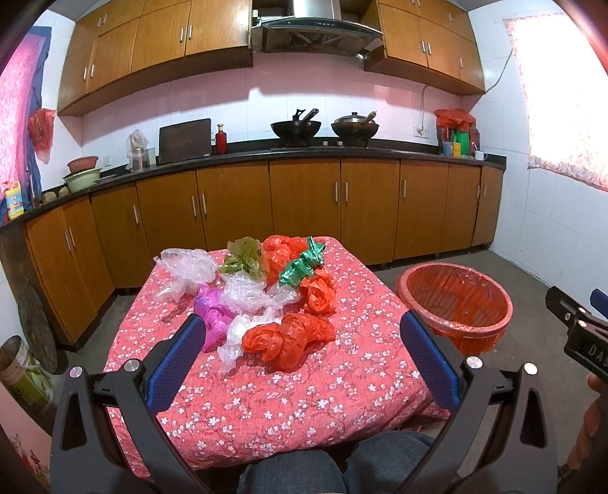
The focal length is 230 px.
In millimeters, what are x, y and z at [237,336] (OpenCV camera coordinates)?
(-89, 118, 289)

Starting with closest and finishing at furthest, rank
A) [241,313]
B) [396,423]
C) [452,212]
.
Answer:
[396,423], [241,313], [452,212]

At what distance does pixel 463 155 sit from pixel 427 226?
90.2 centimetres

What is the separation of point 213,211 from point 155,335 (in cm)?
91.8

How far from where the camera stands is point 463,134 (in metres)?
1.545

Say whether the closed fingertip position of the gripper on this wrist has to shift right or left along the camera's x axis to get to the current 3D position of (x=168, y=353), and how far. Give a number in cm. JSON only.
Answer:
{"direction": "left", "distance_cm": 5.4}

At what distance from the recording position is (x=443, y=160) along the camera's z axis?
1.264 m

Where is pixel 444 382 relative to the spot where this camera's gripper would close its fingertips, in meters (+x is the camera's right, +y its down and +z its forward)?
(0.051, 0.015, -0.067)

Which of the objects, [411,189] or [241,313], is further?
[411,189]

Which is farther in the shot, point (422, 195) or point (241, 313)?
point (422, 195)

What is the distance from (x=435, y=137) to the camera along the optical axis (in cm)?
175.7

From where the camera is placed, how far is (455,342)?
1.050ft

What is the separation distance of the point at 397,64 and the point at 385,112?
1.518ft

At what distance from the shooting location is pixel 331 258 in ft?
1.949

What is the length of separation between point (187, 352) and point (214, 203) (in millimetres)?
1165

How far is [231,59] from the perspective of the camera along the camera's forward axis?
1.135 meters

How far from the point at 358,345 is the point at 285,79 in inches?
70.39

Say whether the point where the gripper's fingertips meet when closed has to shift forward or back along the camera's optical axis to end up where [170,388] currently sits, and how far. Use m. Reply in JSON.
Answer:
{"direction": "back", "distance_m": 0.061}

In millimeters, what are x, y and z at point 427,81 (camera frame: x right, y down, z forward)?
(1078, -1458, 1451)

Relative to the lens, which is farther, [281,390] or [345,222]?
[345,222]

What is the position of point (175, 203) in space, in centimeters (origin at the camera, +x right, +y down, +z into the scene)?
(-68.2, -23.4, 110.2)

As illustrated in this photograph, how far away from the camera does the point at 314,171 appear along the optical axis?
1.178 m

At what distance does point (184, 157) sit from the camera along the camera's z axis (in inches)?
56.44

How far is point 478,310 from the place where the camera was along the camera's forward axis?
469 mm

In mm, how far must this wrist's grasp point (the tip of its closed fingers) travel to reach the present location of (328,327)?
220

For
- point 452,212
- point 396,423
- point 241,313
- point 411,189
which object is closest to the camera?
point 396,423

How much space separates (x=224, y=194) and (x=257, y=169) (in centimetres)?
21.2
